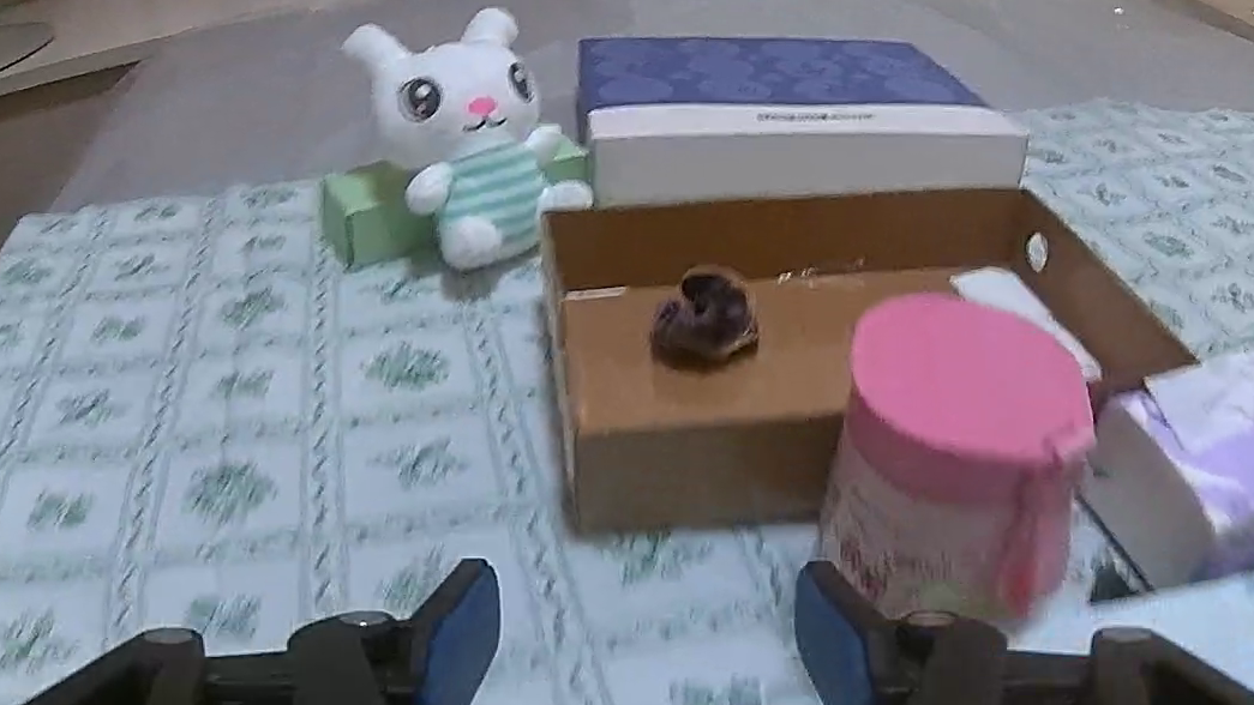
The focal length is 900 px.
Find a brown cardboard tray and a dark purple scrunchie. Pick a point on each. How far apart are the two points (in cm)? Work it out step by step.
Brown cardboard tray: at (708, 437), depth ≈ 37.9 cm
Dark purple scrunchie: at (705, 319), depth ≈ 50.3 cm
Difference in the image plane ≈ 5.6 cm
Depth difference = 50.3 - 37.9 = 12.4 cm
Distance = √(difference in the image plane² + depth difference²) = √(5.6² + 12.4²) = 13.6 cm
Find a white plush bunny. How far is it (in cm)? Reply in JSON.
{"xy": [462, 149], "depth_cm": 56.3}
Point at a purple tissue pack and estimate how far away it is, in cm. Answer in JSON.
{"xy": [1235, 461], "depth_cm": 35.2}
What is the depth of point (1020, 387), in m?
0.296
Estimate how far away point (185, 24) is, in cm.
124.3
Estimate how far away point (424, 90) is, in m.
0.549
